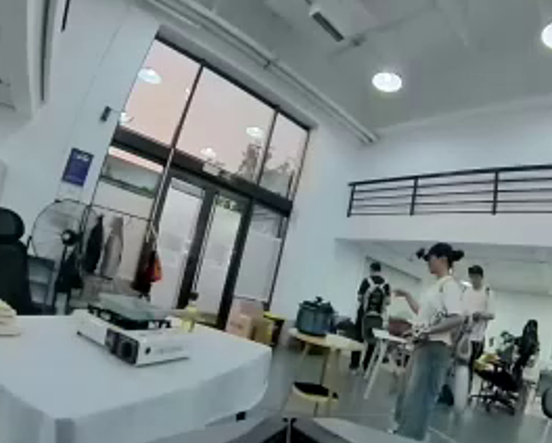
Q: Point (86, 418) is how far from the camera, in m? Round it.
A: ~0.5 meters
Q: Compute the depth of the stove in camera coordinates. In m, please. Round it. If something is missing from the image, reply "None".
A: ~0.8 meters
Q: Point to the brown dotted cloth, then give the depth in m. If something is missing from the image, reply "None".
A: None
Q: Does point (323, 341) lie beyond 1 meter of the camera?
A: Yes
